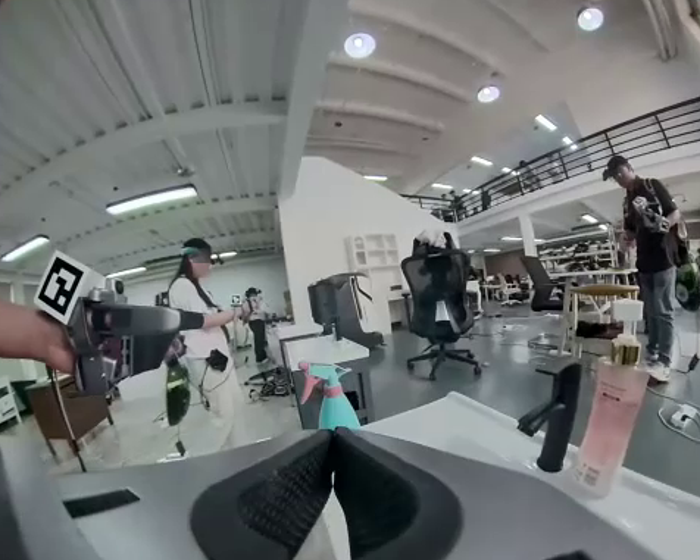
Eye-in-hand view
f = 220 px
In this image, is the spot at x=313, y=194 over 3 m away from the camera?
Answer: Yes.
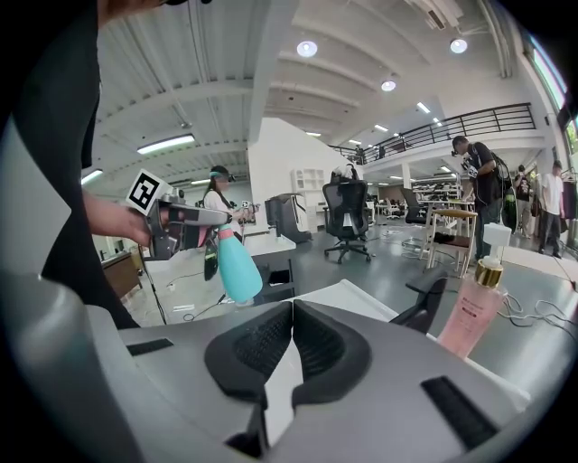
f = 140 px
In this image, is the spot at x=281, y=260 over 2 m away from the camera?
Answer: No.
